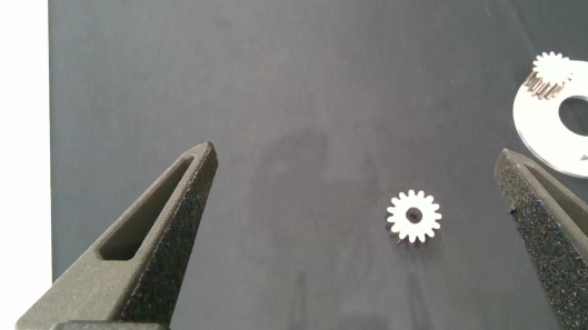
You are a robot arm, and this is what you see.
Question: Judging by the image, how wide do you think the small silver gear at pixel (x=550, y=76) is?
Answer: 3.9 cm

